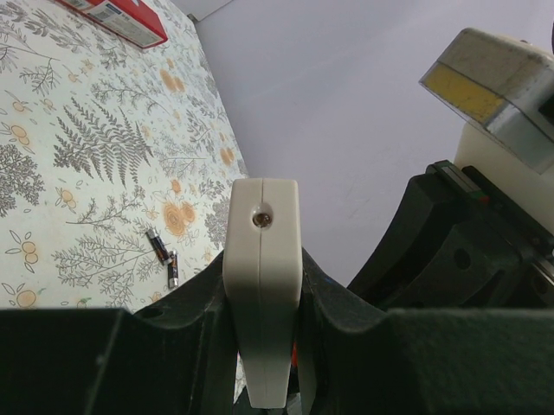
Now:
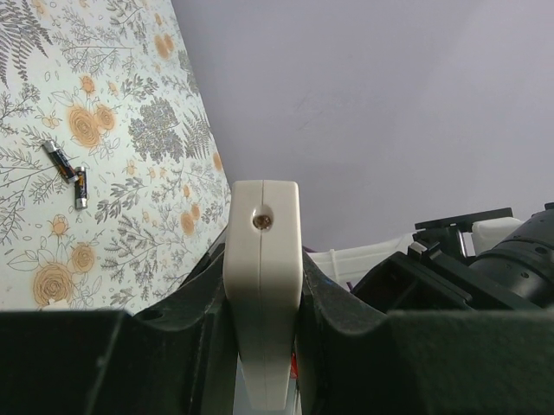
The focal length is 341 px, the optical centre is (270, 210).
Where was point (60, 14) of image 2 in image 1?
[158, 136]
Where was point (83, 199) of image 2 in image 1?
[175, 278]
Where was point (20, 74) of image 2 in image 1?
[133, 179]
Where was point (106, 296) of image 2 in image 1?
hidden
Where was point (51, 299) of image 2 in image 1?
hidden
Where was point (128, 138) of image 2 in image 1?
[205, 230]
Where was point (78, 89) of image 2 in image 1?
[169, 189]
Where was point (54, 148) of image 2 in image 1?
[155, 234]
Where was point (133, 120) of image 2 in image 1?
[208, 215]
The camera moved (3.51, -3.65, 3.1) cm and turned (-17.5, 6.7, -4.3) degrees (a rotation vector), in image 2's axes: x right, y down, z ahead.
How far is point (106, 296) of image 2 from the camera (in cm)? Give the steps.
Match in image 1: hidden, so can't triangulate
Depth by eye ~ 34.6 cm
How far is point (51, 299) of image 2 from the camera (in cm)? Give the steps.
Match in image 1: hidden, so can't triangulate
Depth by eye ~ 28.5 cm
